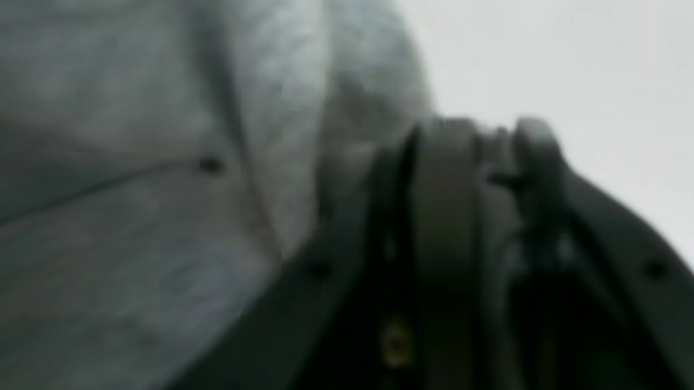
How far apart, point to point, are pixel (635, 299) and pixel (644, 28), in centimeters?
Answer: 14.6 cm or so.
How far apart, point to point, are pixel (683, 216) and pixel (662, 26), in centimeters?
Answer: 5.6 cm or so.
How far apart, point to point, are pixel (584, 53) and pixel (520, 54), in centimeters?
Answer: 1.9 cm or so.
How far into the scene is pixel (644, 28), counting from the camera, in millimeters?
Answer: Roughly 193 mm from the viewpoint.
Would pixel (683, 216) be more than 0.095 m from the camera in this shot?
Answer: yep
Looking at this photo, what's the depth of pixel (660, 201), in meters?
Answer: Pixel (660, 201) sits about 0.191 m away.
